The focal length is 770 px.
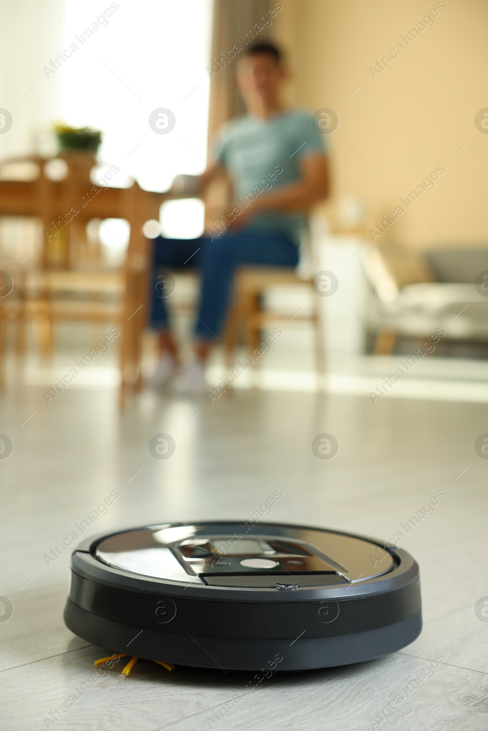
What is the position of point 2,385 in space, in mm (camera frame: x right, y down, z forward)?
(-888, 74, 2846)

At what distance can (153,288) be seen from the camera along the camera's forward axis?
3.06 m

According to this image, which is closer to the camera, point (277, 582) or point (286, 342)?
point (277, 582)

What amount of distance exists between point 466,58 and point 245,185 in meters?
3.60

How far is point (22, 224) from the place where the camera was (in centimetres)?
503

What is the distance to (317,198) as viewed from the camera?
117 inches

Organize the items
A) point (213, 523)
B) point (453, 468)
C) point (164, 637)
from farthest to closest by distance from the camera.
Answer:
point (453, 468)
point (213, 523)
point (164, 637)

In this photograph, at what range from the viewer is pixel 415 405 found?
9.84ft

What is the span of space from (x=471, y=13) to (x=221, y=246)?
165 inches

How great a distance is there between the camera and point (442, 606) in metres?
0.78

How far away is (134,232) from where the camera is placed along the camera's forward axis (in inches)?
100.0

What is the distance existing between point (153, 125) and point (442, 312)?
237cm

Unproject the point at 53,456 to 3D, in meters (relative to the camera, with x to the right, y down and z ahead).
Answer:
(-0.40, 0.19, 1.61)

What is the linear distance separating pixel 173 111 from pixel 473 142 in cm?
229

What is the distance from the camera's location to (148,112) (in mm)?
5473

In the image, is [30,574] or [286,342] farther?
[286,342]

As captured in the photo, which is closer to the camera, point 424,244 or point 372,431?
point 372,431

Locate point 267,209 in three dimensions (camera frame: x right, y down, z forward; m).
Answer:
(0.09, -0.60, 2.99)

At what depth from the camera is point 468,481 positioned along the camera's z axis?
5.02 ft

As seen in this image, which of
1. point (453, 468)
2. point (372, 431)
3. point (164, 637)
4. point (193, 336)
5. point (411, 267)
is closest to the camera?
point (164, 637)

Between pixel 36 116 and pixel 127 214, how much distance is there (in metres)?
2.90

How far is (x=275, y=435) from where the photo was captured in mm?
2068

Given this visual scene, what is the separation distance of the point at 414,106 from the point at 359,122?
50cm
